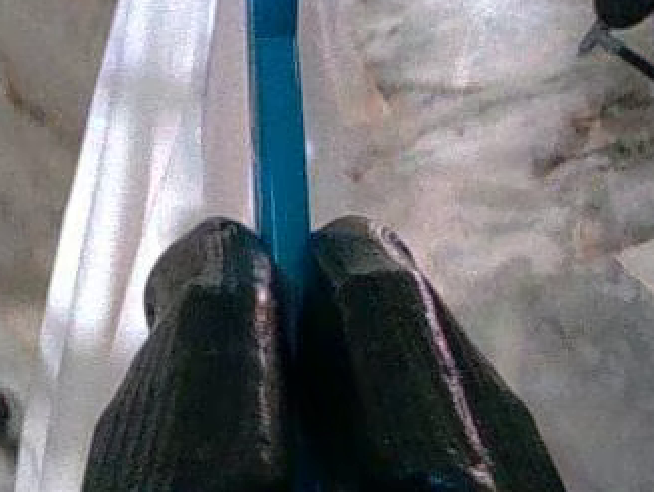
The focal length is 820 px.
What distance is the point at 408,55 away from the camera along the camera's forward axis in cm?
115.8

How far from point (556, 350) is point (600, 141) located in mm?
338

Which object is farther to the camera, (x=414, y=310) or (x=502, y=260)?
(x=502, y=260)

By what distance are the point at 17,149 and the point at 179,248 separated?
921mm

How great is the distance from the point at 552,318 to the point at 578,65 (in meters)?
0.43

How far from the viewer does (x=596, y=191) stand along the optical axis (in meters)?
1.10

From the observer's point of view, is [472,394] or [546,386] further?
[546,386]

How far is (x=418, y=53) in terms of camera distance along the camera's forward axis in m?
1.17

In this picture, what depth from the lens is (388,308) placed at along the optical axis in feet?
0.24

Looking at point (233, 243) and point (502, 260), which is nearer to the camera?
point (233, 243)

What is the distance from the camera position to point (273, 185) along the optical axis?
0.10m

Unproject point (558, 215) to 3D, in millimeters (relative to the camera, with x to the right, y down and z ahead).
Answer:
(287, -37, 1061)

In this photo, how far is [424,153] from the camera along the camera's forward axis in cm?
106.9

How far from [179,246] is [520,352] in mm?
892

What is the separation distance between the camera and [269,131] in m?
0.10

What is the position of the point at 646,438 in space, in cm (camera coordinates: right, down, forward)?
(34.3, 20.9, 92.6)

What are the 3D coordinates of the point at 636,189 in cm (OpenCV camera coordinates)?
(40.0, -7.3, 111.3)

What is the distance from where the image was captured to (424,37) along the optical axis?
1185mm

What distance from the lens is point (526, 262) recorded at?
1013mm
